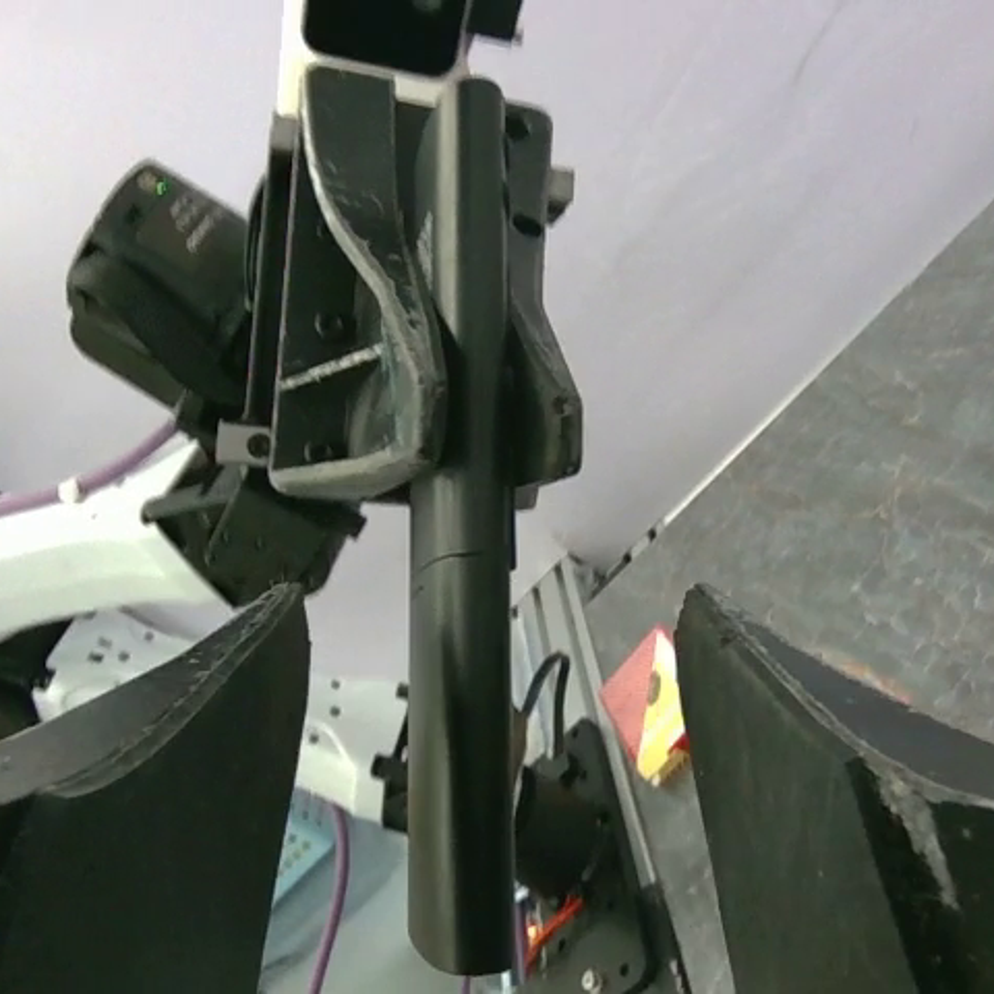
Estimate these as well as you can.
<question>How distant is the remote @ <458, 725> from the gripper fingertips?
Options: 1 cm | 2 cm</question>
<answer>2 cm</answer>
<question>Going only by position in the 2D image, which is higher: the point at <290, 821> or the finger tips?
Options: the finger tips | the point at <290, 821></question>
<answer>the finger tips</answer>
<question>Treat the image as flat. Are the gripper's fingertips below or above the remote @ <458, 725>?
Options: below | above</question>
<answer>above</answer>
